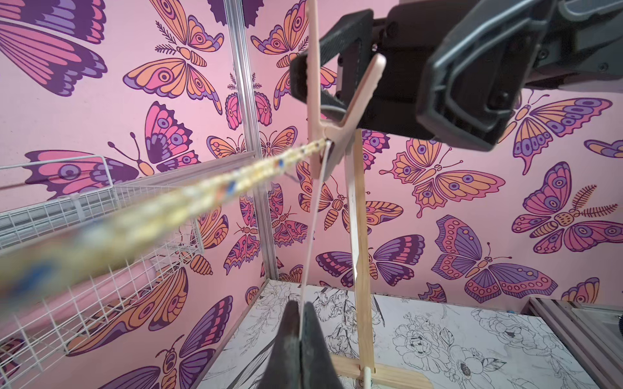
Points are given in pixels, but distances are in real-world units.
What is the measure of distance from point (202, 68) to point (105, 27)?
0.20 metres

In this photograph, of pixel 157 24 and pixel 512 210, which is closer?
pixel 157 24

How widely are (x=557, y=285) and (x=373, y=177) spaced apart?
0.50m

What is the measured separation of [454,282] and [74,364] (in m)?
0.81

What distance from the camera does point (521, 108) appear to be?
493mm

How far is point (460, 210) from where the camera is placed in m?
0.58

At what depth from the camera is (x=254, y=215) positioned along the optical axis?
72.5 cm

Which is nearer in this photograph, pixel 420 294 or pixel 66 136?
pixel 66 136

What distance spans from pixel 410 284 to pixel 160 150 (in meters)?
0.73

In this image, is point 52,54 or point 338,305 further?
point 338,305

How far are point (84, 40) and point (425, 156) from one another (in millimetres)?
692

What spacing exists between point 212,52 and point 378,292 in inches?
31.89

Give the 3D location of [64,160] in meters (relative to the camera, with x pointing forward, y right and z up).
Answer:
(0.277, -0.333, 0.043)

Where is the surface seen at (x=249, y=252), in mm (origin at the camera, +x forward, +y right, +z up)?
(695, -201, -174)

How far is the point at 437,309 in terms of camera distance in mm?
588

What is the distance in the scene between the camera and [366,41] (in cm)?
14.3

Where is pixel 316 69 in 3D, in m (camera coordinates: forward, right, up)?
(0.100, 0.002, 0.054)

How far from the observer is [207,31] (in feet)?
1.73

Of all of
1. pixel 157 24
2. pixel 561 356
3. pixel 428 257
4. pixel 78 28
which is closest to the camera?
pixel 78 28

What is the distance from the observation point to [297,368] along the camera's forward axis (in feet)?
0.21

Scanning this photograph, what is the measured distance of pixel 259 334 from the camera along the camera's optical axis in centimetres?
55.3

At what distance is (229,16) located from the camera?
591 mm

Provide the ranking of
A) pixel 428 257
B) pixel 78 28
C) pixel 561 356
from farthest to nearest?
1. pixel 428 257
2. pixel 561 356
3. pixel 78 28
